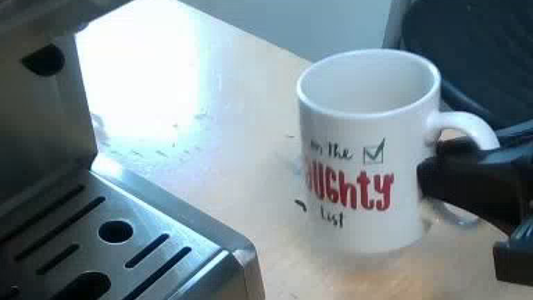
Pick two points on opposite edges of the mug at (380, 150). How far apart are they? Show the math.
Physical span ≈ 10.8 cm
Endpoints: (302, 157), (497, 140)
Span in the image = sqrt((497 - 302)^2 + (157 - 140)^2) = 196 px
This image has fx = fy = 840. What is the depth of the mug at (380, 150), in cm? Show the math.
Distance from the camera = focal length * physical span / span in the image = 840 * 10.8 / 196 = 46.3 cm
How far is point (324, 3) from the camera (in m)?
1.45
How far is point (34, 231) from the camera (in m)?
0.46
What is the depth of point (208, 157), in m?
0.61
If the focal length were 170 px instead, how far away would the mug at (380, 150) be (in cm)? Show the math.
Distance from the camera = focal length * physical span / span in the image = 170 * 10.8 / 196 = 9.4 cm
